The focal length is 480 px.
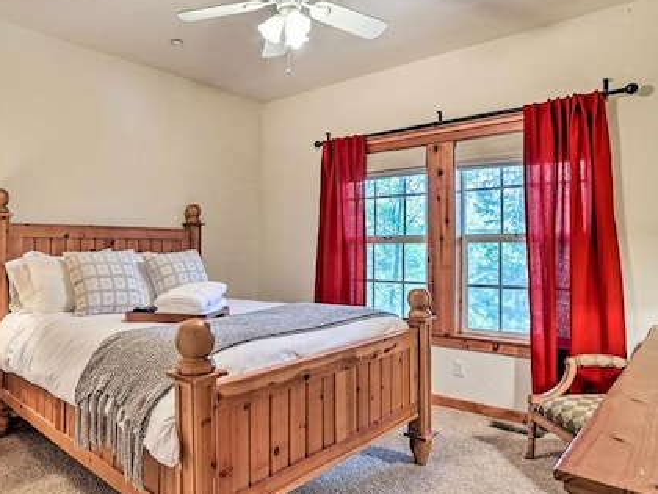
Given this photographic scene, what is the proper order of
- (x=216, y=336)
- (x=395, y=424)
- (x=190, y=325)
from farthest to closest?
(x=395, y=424)
(x=216, y=336)
(x=190, y=325)

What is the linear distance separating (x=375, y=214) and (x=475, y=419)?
1.76m

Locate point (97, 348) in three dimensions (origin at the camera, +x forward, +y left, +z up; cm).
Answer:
(196, 99, -44)

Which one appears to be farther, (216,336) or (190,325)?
(216,336)

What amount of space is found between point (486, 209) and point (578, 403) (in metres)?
1.54

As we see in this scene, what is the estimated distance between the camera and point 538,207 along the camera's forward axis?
131 inches

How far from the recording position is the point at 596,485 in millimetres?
653

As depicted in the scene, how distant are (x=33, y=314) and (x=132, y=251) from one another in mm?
824

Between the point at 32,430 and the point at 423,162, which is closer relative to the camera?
the point at 32,430

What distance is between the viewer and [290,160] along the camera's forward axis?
15.2ft

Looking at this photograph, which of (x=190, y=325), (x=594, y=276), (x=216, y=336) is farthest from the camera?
(x=594, y=276)

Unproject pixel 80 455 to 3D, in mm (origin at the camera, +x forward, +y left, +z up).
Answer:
(2009, 1103, -927)

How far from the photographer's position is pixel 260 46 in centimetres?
350

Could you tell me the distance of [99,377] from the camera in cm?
183

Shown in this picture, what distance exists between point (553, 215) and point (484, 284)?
27.4 inches

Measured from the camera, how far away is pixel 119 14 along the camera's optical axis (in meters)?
2.94

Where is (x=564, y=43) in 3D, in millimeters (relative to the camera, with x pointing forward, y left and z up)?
(3360, -1490, 1303)

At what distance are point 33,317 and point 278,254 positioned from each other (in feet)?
8.06

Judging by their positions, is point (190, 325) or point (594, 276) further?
point (594, 276)

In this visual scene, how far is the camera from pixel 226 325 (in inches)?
83.2

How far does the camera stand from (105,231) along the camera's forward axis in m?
3.42

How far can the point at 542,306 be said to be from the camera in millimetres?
3255

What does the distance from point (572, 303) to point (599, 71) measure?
1.44 metres
